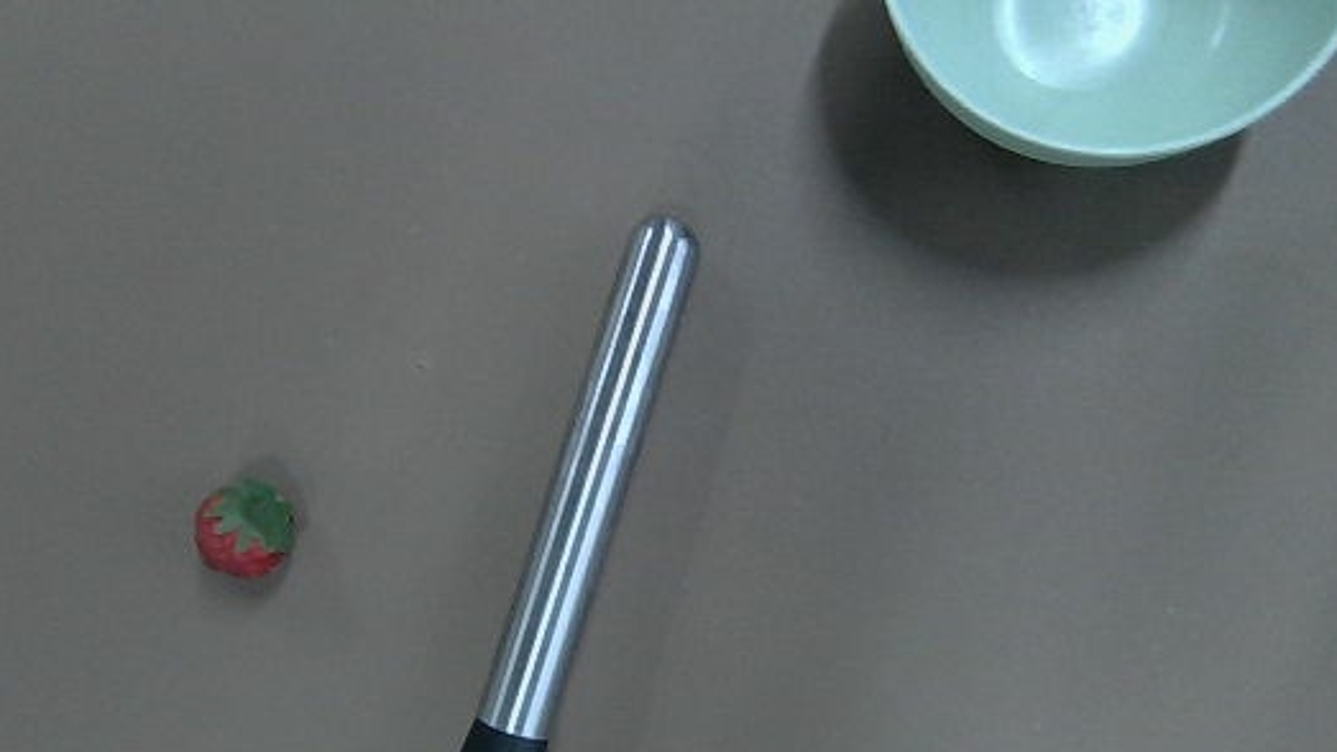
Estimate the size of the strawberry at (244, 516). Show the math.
True size ≈ 3.2 cm
Edges: (244, 479), (244, 576)
Size in pixels = 576 - 479 = 97 px
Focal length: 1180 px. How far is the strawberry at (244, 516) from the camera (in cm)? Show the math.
Depth = focal length × true size / size in pixels = 1180 × 3.2 / 97 = 38.9 cm
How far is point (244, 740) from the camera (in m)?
0.408
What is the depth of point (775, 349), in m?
0.388
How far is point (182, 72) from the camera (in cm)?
42.8
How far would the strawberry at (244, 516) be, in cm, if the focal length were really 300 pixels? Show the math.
Depth = focal length × true size / size in pixels = 300 × 3.2 / 97 = 9.9 cm
